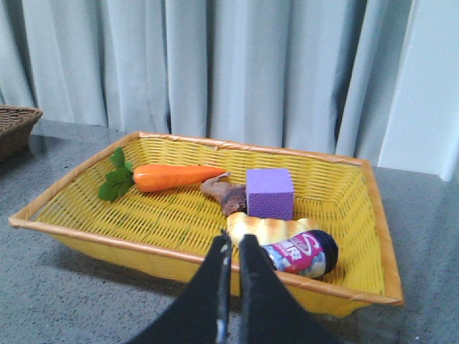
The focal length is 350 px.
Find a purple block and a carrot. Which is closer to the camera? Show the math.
Purple block: pixel (268, 185), depth ≈ 45.5 cm
Carrot: pixel (150, 177), depth ≈ 51.8 cm
Depths: 45.5 < 51.8
Closer: purple block
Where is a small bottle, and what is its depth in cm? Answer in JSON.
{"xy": [308, 254], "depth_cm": 35.6}
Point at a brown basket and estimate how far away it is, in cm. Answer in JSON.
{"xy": [16, 125], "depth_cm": 60.5}
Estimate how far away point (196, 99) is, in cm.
71.0
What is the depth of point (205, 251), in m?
0.426
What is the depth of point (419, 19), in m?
0.568
